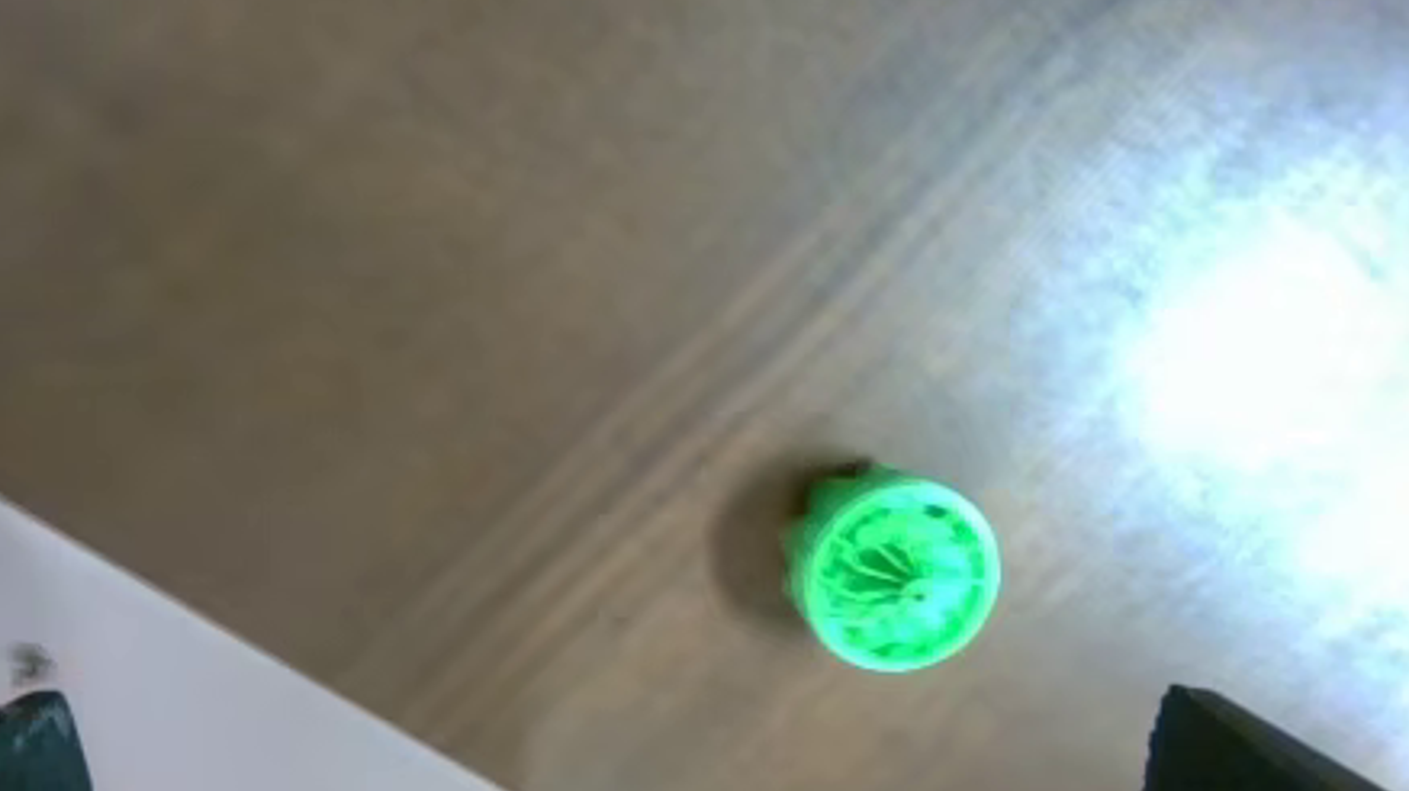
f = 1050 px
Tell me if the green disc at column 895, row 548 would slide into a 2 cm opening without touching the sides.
No.
